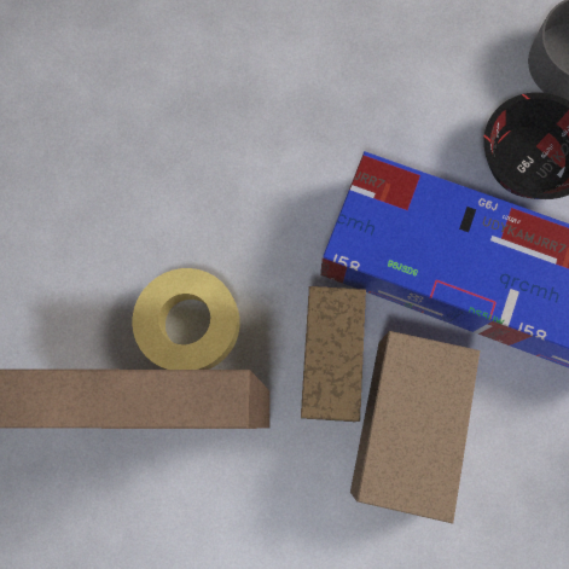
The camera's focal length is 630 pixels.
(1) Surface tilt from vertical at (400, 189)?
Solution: roughly 90°
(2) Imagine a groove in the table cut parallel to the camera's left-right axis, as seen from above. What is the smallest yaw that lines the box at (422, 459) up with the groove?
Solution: roughly 77°
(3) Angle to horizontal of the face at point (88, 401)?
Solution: roughly 0°
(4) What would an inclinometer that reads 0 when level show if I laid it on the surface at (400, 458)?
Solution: roughly 0°
